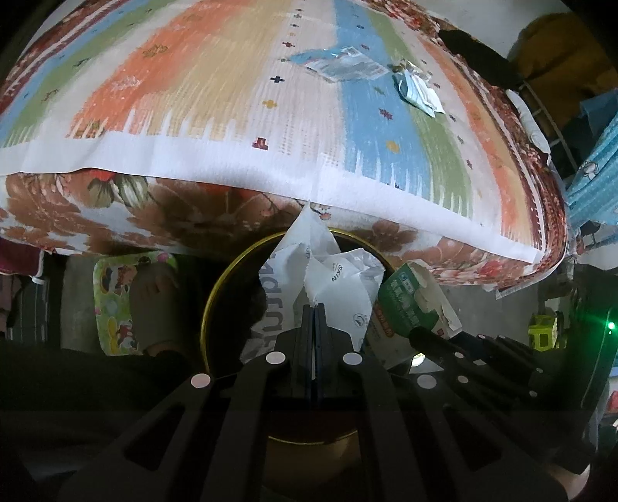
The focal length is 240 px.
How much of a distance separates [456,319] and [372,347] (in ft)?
0.278

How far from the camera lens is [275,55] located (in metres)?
0.234

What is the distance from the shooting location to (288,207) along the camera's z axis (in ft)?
0.724

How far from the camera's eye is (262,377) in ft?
0.221

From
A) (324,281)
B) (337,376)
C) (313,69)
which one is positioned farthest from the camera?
(313,69)

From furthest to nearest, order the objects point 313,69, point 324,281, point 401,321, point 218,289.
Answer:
1. point 313,69
2. point 218,289
3. point 401,321
4. point 324,281

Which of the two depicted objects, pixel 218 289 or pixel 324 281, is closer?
pixel 324 281

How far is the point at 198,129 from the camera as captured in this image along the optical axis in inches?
6.74

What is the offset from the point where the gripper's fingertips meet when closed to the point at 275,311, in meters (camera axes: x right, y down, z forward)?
(-0.024, 0.001, 0.018)

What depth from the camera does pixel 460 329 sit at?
0.500ft

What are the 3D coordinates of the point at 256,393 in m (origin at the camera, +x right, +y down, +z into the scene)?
(-0.016, 0.041, 0.060)

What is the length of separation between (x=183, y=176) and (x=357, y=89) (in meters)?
0.243

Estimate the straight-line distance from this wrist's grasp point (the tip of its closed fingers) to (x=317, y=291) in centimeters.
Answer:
1.6

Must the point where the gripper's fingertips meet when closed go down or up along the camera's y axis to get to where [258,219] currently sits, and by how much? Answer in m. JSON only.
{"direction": "up", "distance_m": 0.070}

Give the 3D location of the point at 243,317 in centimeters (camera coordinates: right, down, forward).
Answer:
(-6.8, 6.1, 22.3)

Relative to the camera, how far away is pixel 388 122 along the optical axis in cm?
25.7

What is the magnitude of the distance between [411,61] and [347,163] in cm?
43.6

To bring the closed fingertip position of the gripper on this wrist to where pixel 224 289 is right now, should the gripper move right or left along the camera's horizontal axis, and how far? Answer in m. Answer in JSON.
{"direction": "left", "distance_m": 0.083}

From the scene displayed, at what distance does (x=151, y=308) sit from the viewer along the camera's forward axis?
0.350m

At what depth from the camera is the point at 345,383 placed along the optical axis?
2.76 inches

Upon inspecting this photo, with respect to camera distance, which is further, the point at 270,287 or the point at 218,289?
the point at 218,289

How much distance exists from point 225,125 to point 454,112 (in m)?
0.465

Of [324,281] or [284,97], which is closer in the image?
[324,281]

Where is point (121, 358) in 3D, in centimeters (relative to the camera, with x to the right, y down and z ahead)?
(-23.4, 12.7, 19.8)

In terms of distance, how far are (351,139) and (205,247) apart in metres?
0.215

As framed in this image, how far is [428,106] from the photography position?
0.307 metres

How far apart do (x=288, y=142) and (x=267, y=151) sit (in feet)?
0.074
